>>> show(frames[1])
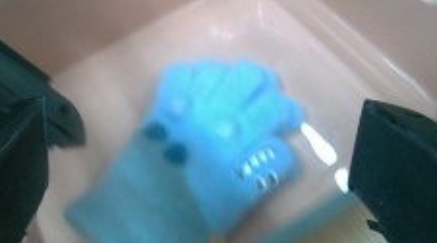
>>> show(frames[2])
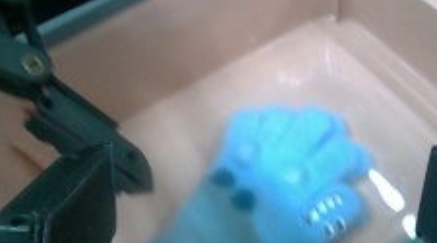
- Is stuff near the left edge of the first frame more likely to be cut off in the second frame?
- No
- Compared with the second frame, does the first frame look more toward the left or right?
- Right
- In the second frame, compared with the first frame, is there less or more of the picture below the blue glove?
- Less
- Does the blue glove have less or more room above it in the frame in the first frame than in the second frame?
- Less
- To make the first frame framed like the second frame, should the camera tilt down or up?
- Up
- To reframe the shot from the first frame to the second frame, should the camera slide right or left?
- Left
